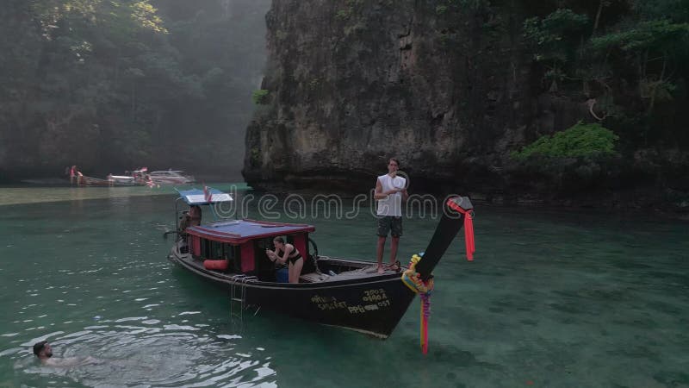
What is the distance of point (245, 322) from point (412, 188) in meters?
19.4

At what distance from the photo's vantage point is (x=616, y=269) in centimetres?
1098

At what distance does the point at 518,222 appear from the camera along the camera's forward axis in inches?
710

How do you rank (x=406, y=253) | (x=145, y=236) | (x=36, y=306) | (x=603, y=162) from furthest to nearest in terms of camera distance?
(x=603, y=162) → (x=145, y=236) → (x=406, y=253) → (x=36, y=306)

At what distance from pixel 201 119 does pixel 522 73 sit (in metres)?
46.0

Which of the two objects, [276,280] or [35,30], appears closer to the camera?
[276,280]

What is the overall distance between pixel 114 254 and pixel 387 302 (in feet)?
32.1

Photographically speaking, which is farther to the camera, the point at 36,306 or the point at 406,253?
the point at 406,253

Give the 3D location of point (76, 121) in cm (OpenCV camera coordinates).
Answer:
(-2689, -729, 4597)

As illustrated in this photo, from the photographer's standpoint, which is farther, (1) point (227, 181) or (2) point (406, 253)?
(1) point (227, 181)

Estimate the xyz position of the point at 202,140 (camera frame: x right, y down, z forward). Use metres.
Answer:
(-18.27, -6.94, 59.16)

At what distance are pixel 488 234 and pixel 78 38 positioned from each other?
156ft

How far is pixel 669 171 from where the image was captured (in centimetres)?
1897

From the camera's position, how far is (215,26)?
59875mm

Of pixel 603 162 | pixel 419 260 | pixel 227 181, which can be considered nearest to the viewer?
pixel 419 260

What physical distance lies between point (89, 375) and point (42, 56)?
49431 mm

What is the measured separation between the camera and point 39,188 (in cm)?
3816

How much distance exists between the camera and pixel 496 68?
2227 cm

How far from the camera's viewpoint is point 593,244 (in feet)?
45.0

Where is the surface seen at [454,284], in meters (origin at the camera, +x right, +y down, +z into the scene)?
(2.38, 1.95, 9.95)

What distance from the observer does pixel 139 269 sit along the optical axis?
455 inches

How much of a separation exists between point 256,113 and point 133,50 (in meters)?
27.7

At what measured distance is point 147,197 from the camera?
102 feet
